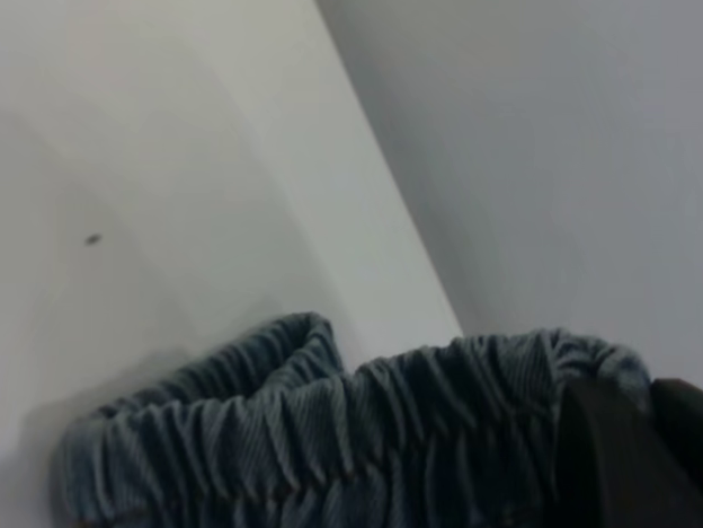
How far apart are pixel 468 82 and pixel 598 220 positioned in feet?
0.353

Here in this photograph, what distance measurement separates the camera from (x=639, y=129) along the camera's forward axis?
36.3cm

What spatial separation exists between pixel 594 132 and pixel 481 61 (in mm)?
72

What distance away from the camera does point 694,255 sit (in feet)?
1.250

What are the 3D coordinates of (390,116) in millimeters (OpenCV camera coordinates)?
(23, -86, 405)

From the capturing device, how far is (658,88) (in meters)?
0.352

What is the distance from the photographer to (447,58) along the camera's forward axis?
0.383 metres

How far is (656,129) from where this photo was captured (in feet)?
1.184

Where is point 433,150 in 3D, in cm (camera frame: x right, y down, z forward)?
(4.8, -6.7, 40.9)

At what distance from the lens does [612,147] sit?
1.221ft

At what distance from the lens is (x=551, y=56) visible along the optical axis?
364 mm

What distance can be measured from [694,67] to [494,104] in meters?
0.100

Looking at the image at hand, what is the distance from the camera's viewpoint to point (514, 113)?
38.3 centimetres

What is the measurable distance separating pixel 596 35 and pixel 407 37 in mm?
99
